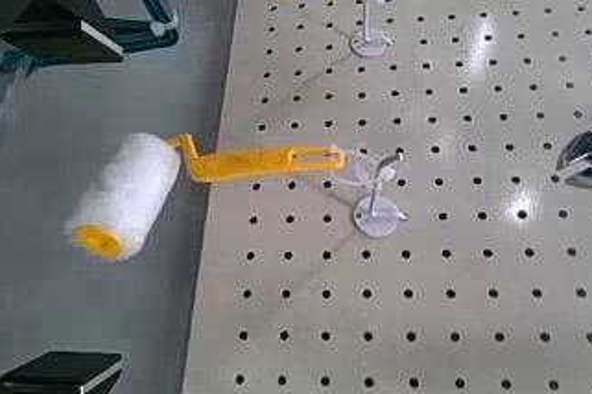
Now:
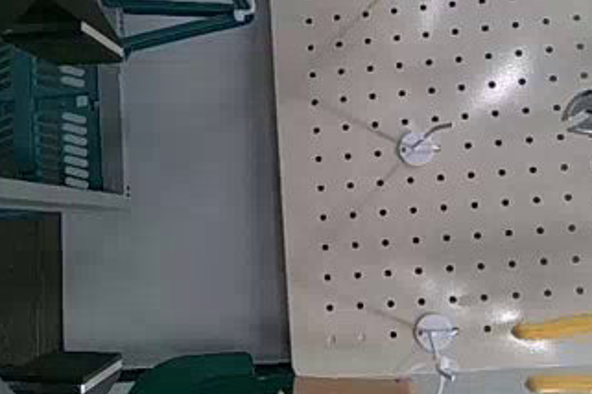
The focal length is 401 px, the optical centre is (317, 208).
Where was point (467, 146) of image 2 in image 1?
[442, 217]
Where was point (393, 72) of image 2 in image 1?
[355, 129]
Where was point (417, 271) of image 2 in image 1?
[367, 383]
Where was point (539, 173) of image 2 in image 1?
[538, 258]
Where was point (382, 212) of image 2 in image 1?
[326, 293]
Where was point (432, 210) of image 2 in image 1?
[393, 296]
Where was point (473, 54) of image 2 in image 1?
[449, 115]
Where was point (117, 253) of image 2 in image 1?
out of view
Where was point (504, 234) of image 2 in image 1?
[493, 339]
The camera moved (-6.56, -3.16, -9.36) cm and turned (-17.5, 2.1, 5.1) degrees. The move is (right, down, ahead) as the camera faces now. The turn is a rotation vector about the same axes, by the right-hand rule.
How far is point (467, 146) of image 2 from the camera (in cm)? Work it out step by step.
Match in image 1: (442, 217)
Lens distortion: small
With the camera's turn undone = (442, 217) rotated by (17.5, -2.1, -5.1) degrees = (426, 81)
Disparity in y = 81 - 146 = -65 px
Pixels from centre = 81 - 208 = -127 px
Depth = (focal length * move down - pixels from centre * move ahead) / disparity = (401 * (-3.16) - (-127) * (-9.36)) / (-65) = (-1267.16 - 1188.72) / (-65) = -2455.88 / (-65) = 37.8 cm
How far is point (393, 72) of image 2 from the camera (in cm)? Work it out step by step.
Match in image 1: (355, 129)
Lens distortion: small
With the camera's turn undone = (355, 129) rotated by (17.5, -2.1, -5.1) degrees = (330, -13)
Disparity in y = -13 - 72 = -85 px
Pixels from centre = -13 - 208 = -221 px
Depth = (focal length * move down - pixels from centre * move ahead) / disparity = (401 * (-3.16) - (-221) * (-9.36)) / (-85) = (-1267.16 - 2068.56) / (-85) = -3335.72 / (-85) = 39.2 cm
